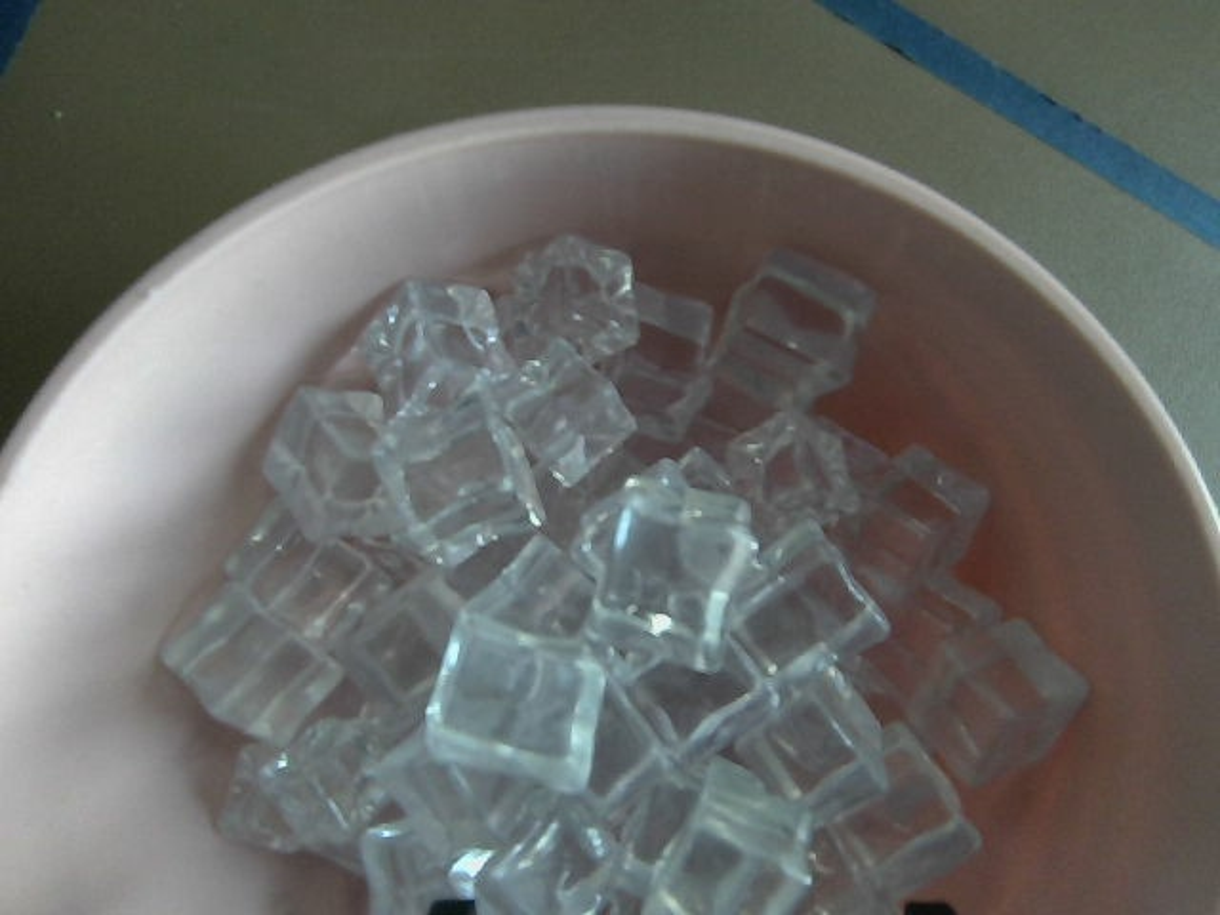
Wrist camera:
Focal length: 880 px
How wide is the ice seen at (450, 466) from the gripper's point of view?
about 3 cm

